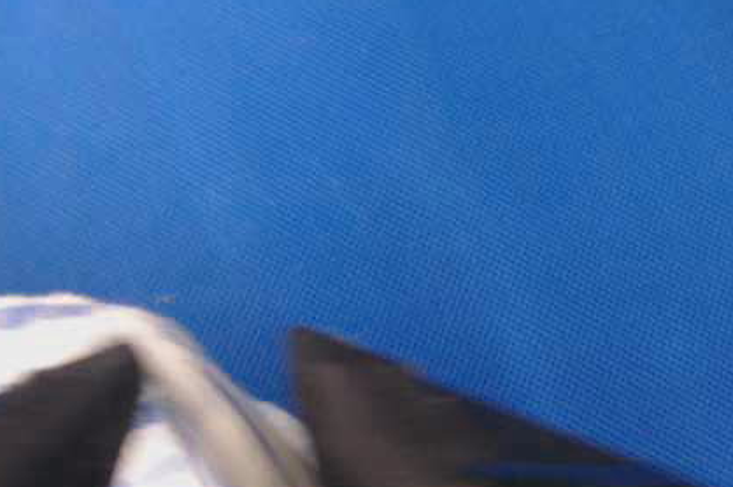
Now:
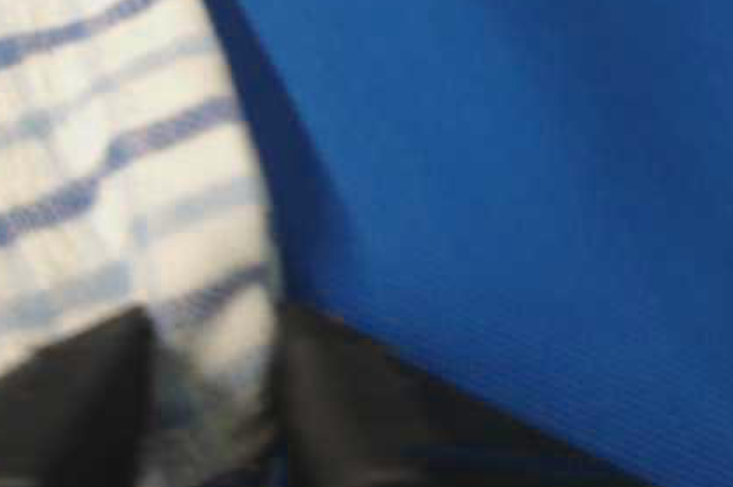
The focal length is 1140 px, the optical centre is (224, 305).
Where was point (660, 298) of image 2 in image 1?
out of view
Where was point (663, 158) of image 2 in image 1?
out of view
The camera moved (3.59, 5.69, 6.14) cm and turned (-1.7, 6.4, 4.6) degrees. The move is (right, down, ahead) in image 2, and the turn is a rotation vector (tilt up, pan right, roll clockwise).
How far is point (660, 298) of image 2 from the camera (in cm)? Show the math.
Same point in image 1: out of view, so can't triangulate
Estimated depth ~ 17.0 cm
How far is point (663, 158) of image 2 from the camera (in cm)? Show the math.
Same point in image 1: out of view, so can't triangulate
Estimated depth ~ 17.5 cm
